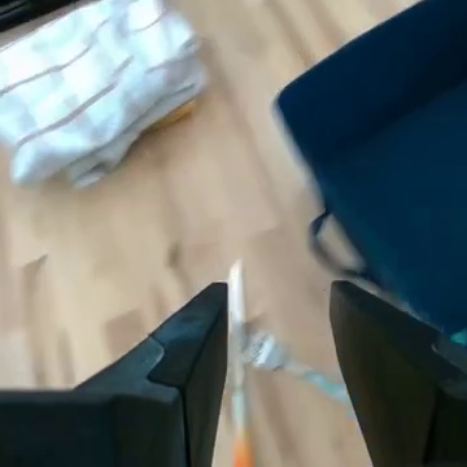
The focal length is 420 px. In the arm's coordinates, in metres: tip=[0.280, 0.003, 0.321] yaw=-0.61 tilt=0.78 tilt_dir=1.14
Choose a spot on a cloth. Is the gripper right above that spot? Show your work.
Cloth: at (84, 82)
Where the gripper would land: (307, 383)
Gap right in the picture ≈ -0.227 m
Gap up in the picture ≈ 0.312 m
Picture right, in the arm's axes = (cos(yaw), sin(yaw)) = (cos(-0.61), sin(-0.61)) = (0.820, -0.573)
Picture up, in the arm's axes = (-sin(yaw), cos(yaw)) = (0.573, 0.820)
Move = gap right × picture right + gap up × picture up = -0.227 × (0.820, -0.573) + 0.312 × (0.573, 0.820) = (-0.007, 0.386) m
Goal = tip + move = (0.280, 0.003) + (-0.007, 0.386) = (0.273, 0.389) m
Length of the move = √((-0.007)² + 0.386²) = 0.386 m
Lined up (within 0.02 m)? 0.386 ≥ 0.02, so no
